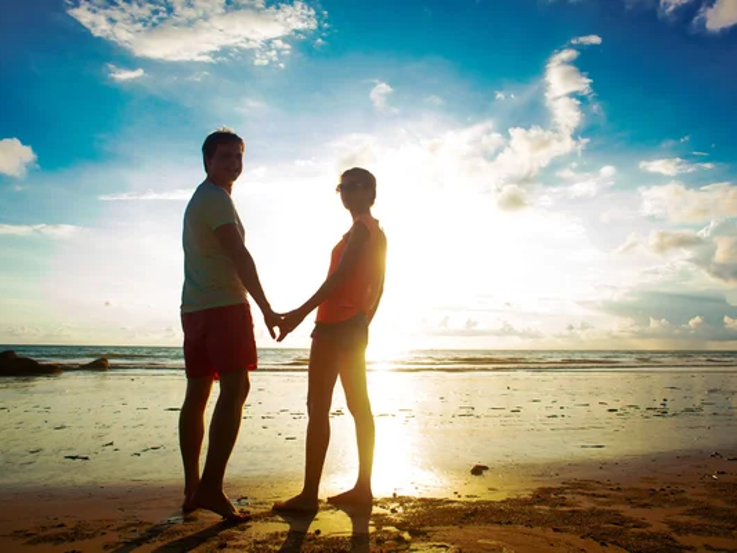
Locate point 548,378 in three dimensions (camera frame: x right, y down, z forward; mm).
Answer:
(5711, 3236, 17683)

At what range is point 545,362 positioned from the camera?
3727cm

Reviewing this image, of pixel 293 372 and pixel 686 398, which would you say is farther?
pixel 293 372

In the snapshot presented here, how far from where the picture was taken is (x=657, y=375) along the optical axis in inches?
795

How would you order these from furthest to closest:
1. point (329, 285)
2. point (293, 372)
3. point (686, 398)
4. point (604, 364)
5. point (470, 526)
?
point (604, 364) → point (293, 372) → point (686, 398) → point (329, 285) → point (470, 526)

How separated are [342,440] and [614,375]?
1744 centimetres

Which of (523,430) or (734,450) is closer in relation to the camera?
(734,450)

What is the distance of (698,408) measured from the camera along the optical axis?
8928 millimetres

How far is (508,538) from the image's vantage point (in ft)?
9.14

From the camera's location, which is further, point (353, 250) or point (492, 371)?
point (492, 371)

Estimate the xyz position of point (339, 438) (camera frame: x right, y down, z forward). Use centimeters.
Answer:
(-32, 177, 606)

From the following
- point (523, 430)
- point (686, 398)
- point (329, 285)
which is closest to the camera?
point (329, 285)

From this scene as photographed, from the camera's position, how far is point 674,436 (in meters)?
6.26

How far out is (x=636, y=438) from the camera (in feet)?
20.0

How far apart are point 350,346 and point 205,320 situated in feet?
3.22

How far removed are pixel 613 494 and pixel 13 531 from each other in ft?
12.0

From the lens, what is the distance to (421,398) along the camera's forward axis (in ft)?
34.6

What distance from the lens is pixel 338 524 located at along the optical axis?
10.2 ft

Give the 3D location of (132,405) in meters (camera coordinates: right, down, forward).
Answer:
(-3.75, 2.05, 8.86)

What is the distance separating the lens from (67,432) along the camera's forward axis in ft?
20.4

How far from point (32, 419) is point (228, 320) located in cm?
535

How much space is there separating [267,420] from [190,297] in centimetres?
424

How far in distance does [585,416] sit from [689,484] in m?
3.85
